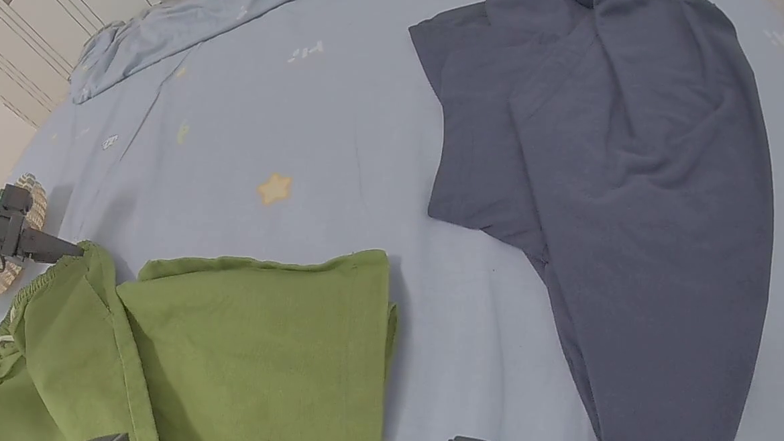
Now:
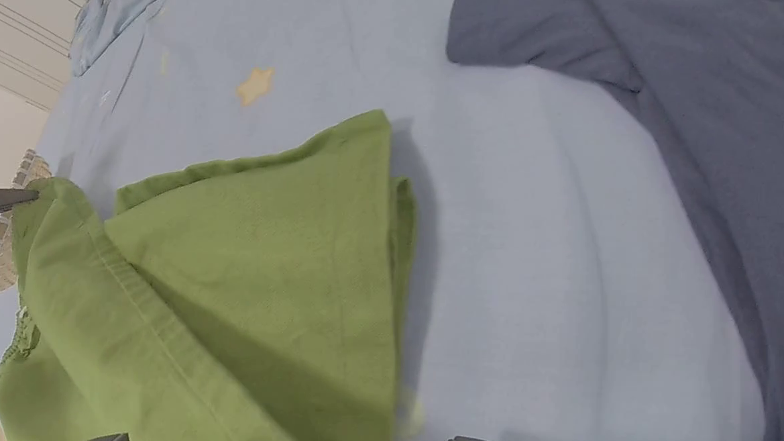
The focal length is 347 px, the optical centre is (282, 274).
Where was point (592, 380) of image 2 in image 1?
[493, 436]
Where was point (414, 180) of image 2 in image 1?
[399, 303]
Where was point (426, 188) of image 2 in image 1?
[402, 307]
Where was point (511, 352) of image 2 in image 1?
[445, 417]
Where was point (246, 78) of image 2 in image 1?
[266, 178]
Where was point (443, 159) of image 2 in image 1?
[415, 288]
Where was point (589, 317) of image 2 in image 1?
[494, 399]
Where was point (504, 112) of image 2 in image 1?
[459, 262]
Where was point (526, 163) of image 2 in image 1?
[467, 300]
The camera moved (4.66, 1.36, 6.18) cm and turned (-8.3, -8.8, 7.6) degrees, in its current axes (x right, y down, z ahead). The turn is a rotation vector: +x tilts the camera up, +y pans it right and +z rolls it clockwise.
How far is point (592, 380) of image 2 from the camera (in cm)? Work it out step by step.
Same point in image 1: (493, 436)
Lens distortion: too large to triangulate
Depth ≈ 8.0 cm
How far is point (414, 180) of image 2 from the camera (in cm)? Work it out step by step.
Same point in image 1: (399, 303)
Lens distortion: small
With the camera's turn undone = (399, 303) rotated by (8.3, 8.8, -7.6) degrees = (462, 232)
Shift in y = 232 − 180 = 52 px
Pixels from centre = 232 − 274 = -42 px
Depth = (focal length × move down − pixels from centre × move ahead) / shift = (347 × 1.36 − (-42) × 6.18) / 52 = (471.92 − (-259.56)) / 52 = 731.48 / 52 = 14.1 cm
